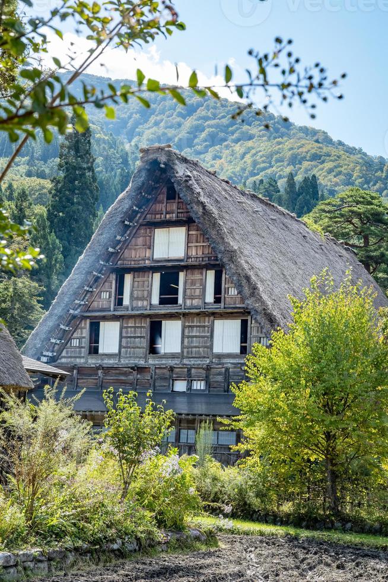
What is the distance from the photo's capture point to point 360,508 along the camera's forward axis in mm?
16672

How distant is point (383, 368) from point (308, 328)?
1.79 m

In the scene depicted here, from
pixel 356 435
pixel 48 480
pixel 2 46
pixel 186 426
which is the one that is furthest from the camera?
pixel 186 426

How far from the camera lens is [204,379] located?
24969 millimetres

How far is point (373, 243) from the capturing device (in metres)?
44.7

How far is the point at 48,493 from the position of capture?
36.7 feet

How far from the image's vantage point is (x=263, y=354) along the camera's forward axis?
57.9 ft

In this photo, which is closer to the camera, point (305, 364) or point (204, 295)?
point (305, 364)

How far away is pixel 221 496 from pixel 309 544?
4.42 meters

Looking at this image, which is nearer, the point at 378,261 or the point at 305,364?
the point at 305,364

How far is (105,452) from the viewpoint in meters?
13.1

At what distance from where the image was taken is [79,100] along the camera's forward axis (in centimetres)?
440

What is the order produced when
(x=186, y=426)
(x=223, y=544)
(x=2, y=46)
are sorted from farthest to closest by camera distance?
(x=186, y=426), (x=223, y=544), (x=2, y=46)

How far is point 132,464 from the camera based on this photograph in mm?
12930

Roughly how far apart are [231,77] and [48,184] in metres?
73.3

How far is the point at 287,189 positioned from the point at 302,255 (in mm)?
41318

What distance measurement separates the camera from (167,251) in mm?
26719

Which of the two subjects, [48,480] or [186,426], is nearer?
[48,480]

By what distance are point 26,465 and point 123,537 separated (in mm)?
1752

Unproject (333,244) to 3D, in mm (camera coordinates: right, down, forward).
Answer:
(6731, -2224, 38250)

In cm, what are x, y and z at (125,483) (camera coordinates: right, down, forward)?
(-111, 312, 1284)

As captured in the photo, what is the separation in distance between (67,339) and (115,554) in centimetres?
1687

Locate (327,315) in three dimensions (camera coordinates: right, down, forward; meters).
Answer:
(2.88, 0.52, 17.08)
